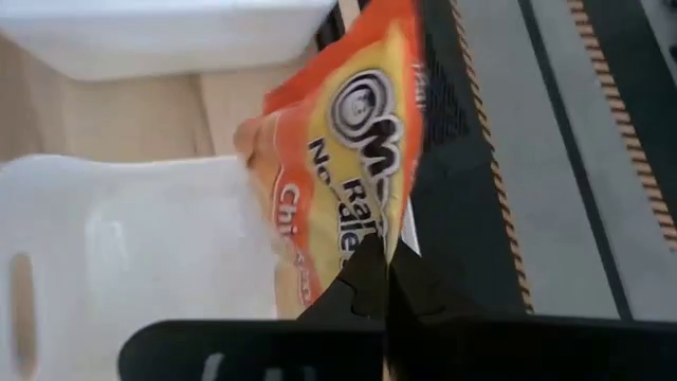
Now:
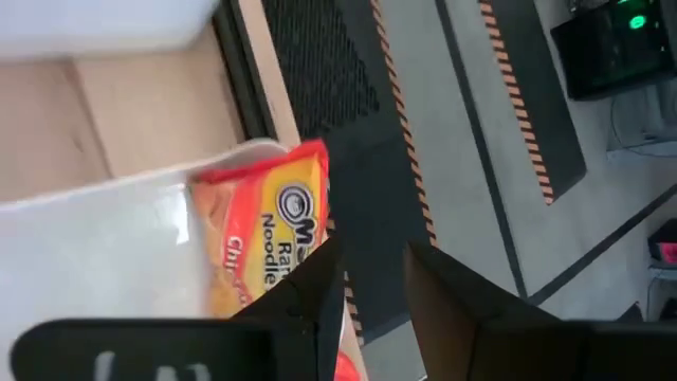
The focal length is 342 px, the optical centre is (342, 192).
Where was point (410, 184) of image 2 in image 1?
[497, 216]
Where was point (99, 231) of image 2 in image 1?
[205, 226]
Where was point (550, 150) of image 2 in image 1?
[673, 186]
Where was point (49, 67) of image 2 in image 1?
[179, 79]
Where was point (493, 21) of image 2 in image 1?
[595, 43]
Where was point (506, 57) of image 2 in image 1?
[611, 80]
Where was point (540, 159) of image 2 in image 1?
[658, 196]
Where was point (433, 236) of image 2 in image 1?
[522, 275]
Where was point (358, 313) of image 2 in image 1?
hidden
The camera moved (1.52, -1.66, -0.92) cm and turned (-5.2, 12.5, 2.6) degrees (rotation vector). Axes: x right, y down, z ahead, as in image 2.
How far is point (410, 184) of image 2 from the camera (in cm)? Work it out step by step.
In image 1: (497, 216)
Lens distortion: small
Without the rotation = (497, 216) rotated by (5.2, -12.5, -2.6) degrees = (414, 179)
Shift in y = 179 - 184 = -5 px, too small to triangulate
Estimated depth ≈ 139.7 cm
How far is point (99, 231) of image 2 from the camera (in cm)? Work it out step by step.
In image 1: (205, 226)
Lens distortion: small
Without the rotation = (205, 226) rotated by (5.2, -12.5, -2.6) degrees = (111, 206)
Shift in y = 206 - 231 = -25 px
Pixels from centre = 206 - 192 = 14 px
Depth = (focal length * move down - pixels from centre * move ahead) / shift = (342 * (-1.66) - 14 * (-0.92)) / (-25) = (-567.72 - (-12.88)) / (-25) = -554.84 / (-25) = 22.2 cm
